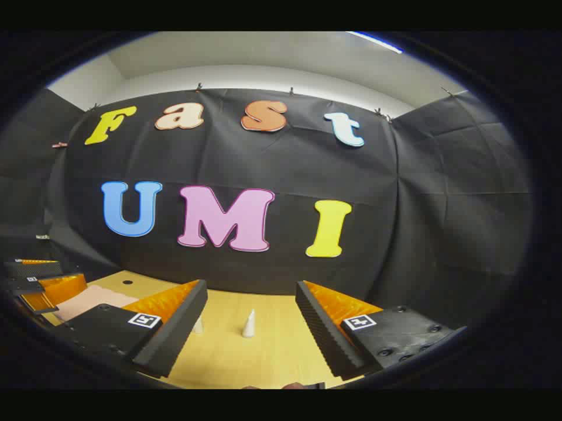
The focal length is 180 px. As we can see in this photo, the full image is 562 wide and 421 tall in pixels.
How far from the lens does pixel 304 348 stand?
38.8cm

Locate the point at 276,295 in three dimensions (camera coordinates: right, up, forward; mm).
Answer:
(-9, -444, 734)

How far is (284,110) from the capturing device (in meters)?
0.722

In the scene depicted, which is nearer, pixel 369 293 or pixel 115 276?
pixel 115 276

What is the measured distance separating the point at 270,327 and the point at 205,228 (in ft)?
1.687

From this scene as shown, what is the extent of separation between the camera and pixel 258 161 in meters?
0.694

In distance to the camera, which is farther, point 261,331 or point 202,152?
point 202,152

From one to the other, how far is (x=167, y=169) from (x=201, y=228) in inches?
13.44

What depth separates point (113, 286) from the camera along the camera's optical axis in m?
0.451

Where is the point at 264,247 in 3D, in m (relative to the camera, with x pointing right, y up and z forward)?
(-0.063, -0.167, 0.706)

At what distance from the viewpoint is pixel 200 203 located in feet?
2.155

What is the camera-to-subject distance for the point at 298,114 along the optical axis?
72.5cm

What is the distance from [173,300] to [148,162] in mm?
817

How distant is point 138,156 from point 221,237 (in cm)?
62.5

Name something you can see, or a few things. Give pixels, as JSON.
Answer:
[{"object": "table", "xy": [228, 362]}, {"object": "white cone-shaped tube", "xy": [249, 323]}, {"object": "pink suitcase", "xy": [91, 298]}]

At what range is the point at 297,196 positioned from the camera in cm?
71.8

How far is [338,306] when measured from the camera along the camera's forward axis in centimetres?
9.3
